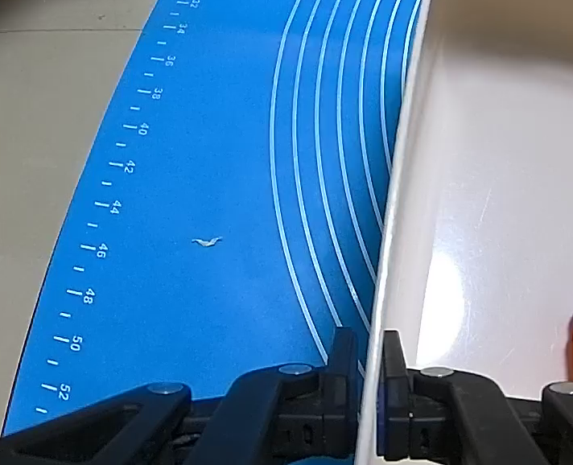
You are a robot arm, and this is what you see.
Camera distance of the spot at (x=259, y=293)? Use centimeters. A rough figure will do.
23cm

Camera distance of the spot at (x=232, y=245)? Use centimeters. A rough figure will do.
24cm

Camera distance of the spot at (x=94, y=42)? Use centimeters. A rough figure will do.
90cm

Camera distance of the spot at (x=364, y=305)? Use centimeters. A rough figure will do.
23cm

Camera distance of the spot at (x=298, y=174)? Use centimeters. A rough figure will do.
25cm

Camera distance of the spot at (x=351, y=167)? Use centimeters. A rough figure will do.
25cm

